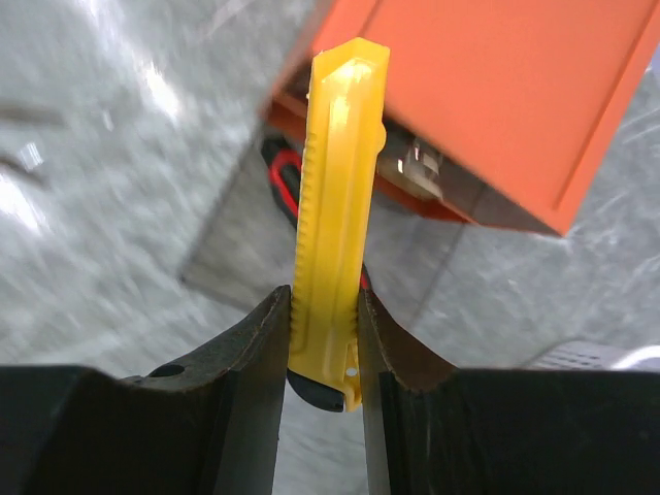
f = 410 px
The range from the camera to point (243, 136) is 29.6cm.
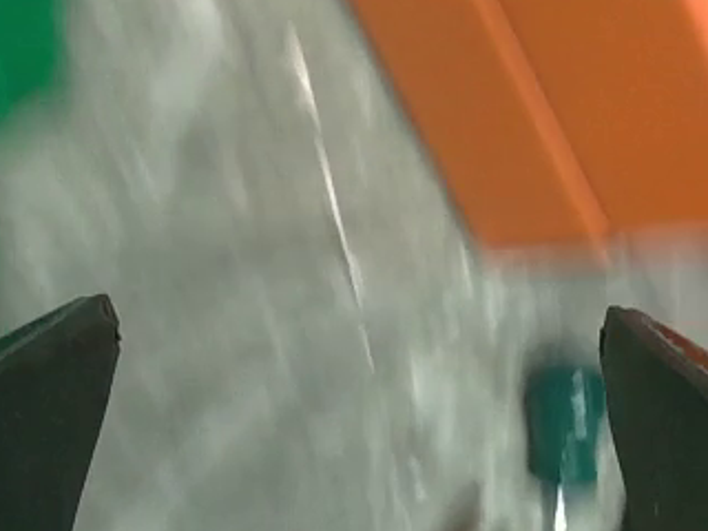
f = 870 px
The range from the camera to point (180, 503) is 29.8cm.
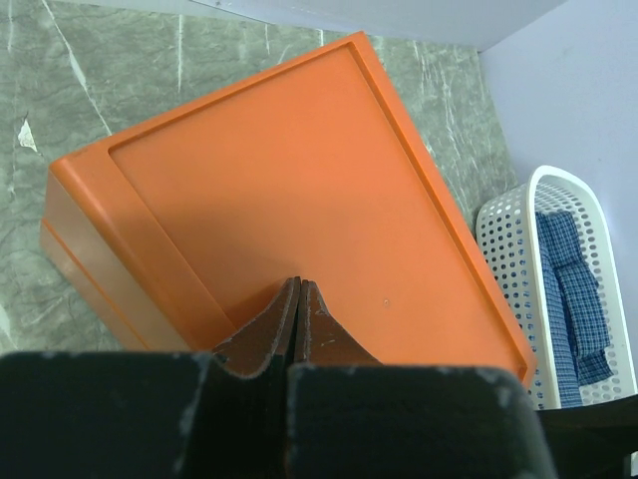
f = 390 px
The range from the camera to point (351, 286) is 17.2cm.
